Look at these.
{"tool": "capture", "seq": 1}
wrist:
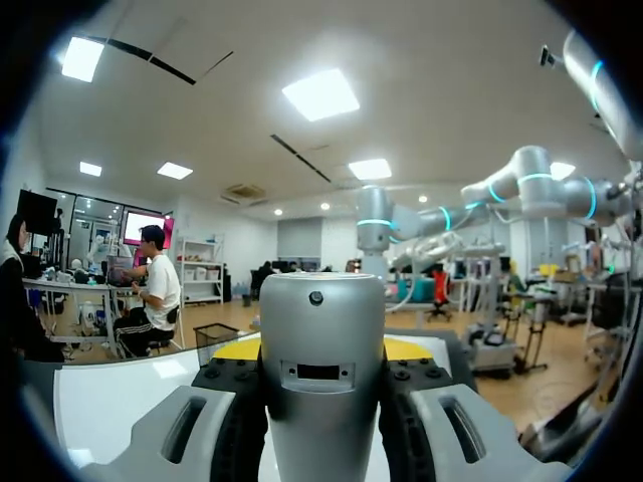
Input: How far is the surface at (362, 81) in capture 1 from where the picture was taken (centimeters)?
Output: Approx. 149 cm
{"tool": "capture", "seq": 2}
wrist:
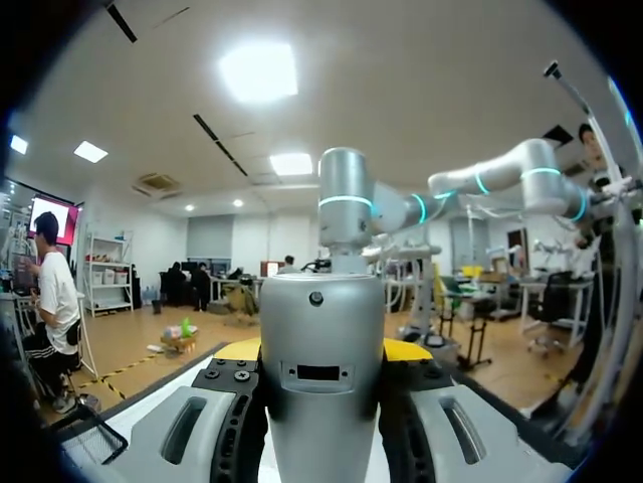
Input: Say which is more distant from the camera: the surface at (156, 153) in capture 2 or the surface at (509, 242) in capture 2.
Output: The surface at (509, 242) in capture 2
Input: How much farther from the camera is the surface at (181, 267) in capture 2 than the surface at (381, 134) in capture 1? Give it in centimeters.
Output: 226 cm
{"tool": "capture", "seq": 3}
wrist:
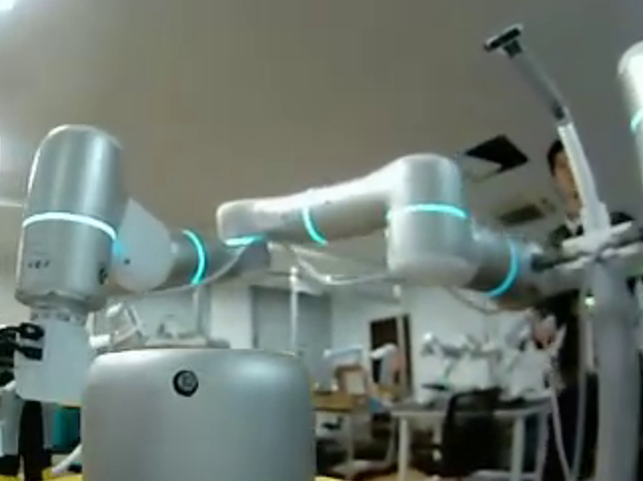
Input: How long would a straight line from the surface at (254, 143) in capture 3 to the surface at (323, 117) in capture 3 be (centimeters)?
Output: Approx. 55 cm
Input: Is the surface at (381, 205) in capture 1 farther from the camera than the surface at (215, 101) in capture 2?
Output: No
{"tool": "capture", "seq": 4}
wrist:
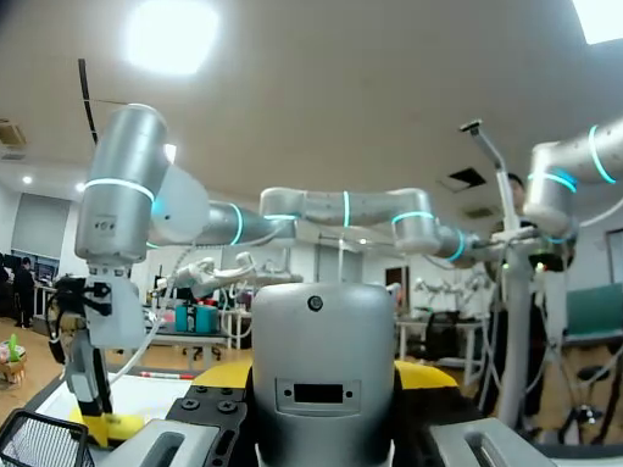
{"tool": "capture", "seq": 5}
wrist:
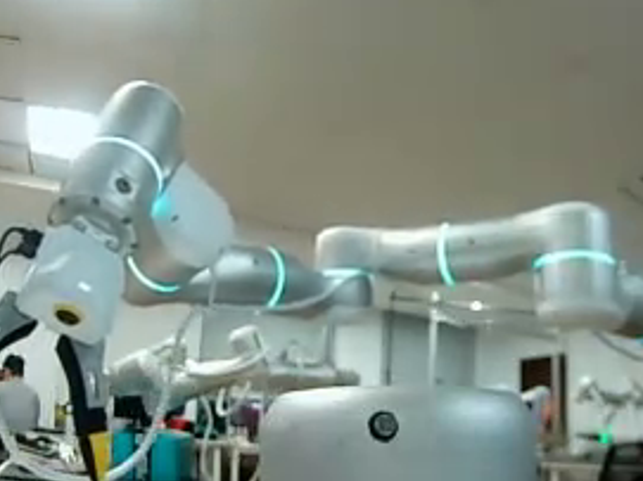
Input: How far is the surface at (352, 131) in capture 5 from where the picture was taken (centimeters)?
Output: Approx. 295 cm
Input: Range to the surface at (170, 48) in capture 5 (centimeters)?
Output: Approx. 235 cm
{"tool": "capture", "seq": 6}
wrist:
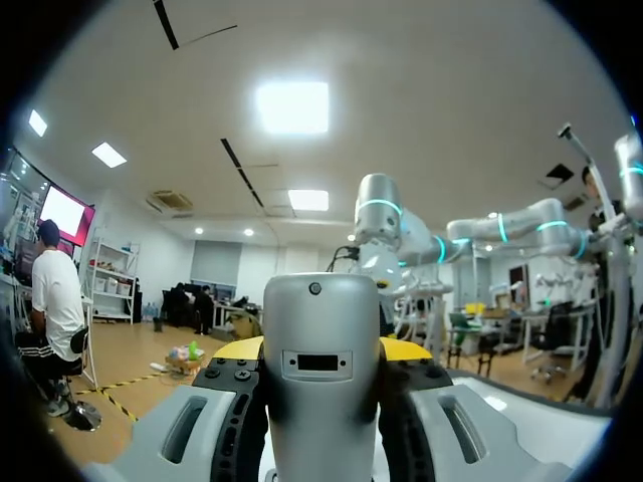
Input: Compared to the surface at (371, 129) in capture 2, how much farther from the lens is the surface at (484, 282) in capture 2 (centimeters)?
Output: Approx. 111 cm
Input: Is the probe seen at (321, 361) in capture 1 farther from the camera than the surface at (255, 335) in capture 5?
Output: No
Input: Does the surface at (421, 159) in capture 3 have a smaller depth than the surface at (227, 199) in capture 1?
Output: Yes
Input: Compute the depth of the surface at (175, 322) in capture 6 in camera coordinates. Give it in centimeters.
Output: Approx. 399 cm
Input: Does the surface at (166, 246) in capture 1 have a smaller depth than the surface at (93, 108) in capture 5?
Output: Yes
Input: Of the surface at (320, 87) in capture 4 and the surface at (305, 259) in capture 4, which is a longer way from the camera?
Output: The surface at (305, 259) in capture 4
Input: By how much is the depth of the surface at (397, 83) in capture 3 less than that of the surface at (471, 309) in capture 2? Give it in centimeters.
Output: 69 cm
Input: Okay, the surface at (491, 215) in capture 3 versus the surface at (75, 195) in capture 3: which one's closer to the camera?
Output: The surface at (75, 195) in capture 3
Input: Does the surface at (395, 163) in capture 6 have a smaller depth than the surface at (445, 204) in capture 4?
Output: Yes
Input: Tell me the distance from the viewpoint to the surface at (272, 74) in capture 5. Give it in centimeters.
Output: Approx. 252 cm
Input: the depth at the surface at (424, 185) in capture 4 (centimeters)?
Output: Approx. 330 cm
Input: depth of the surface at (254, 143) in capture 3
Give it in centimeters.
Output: Approx. 295 cm
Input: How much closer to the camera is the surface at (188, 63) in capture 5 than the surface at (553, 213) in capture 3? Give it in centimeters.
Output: 173 cm
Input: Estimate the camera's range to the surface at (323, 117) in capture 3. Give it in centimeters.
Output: Approx. 272 cm
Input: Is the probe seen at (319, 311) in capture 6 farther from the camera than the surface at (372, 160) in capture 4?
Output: No
